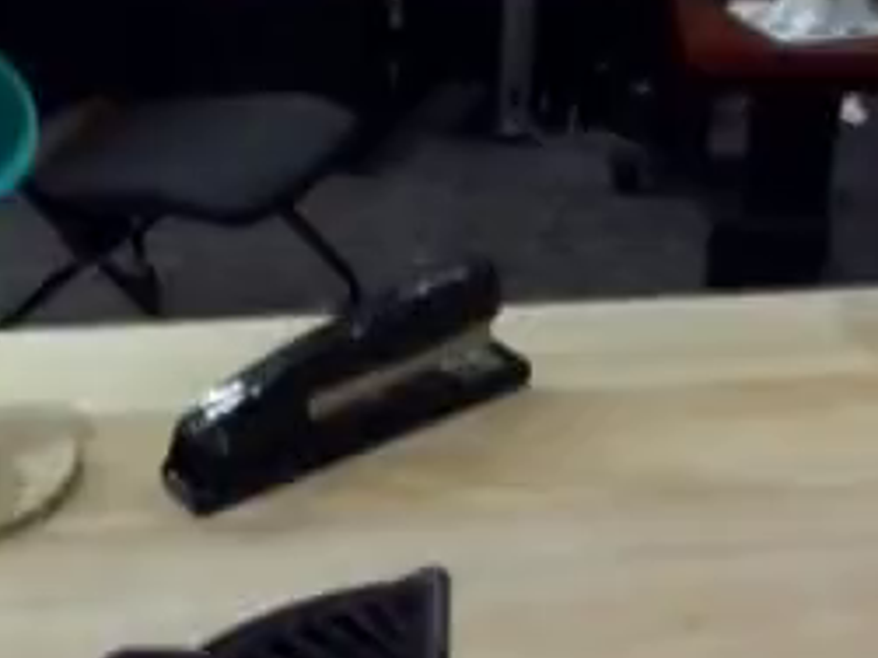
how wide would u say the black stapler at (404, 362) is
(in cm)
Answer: 5.9 cm
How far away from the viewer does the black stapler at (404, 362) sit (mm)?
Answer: 592 mm
